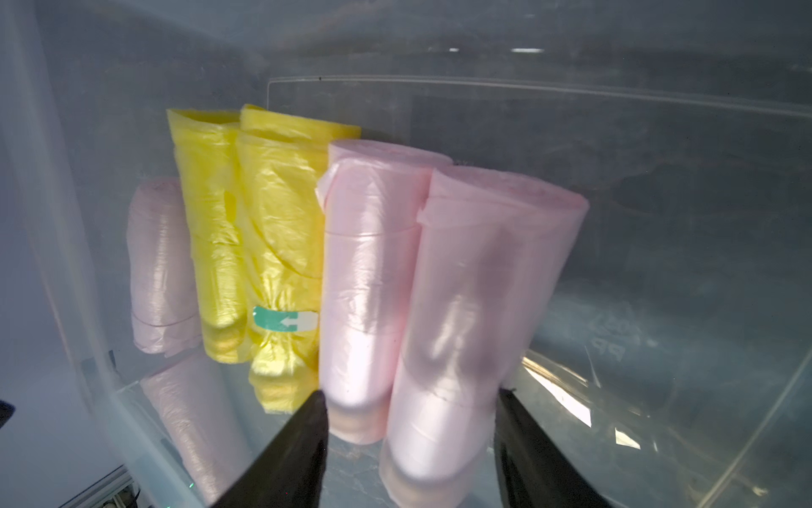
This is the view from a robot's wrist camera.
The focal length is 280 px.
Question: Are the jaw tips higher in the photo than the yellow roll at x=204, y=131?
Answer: No

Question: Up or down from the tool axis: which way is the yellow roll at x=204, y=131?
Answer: up

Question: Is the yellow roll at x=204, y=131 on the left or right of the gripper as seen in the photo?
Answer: left

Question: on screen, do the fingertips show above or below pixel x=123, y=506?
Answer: Above

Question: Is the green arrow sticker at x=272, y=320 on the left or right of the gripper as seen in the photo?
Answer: left

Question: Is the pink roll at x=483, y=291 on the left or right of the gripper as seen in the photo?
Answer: right

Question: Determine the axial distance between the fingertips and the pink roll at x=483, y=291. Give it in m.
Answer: 0.005

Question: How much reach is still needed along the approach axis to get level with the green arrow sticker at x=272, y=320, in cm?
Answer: 3.6

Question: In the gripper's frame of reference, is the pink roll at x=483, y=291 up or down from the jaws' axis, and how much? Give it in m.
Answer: up: 0.041

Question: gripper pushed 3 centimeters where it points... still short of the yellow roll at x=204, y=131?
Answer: Yes

